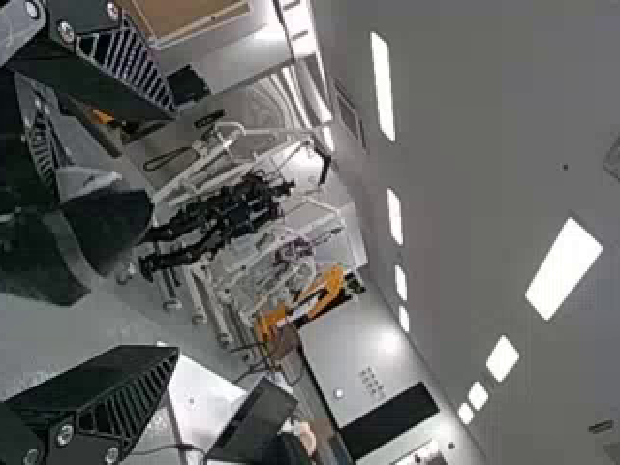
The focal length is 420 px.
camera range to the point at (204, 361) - 370 centimeters
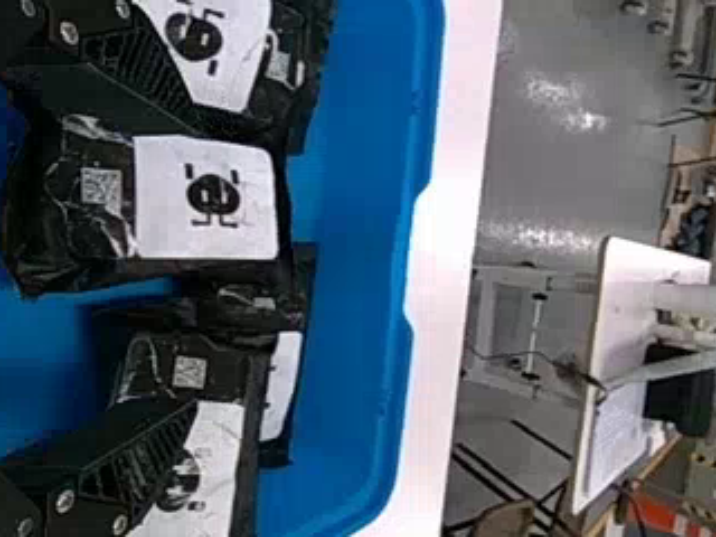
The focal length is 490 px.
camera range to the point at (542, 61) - 217 centimeters
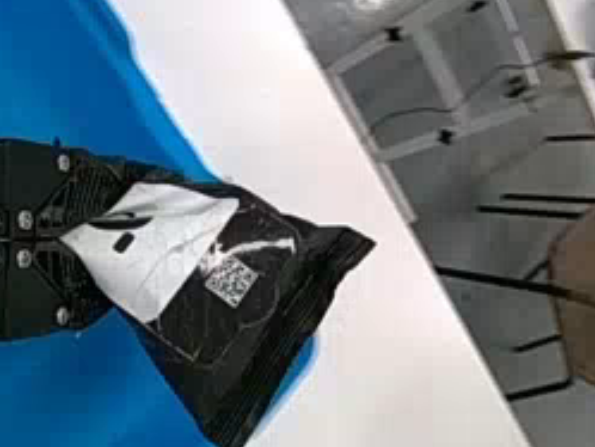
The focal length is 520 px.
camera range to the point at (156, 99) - 28 centimeters
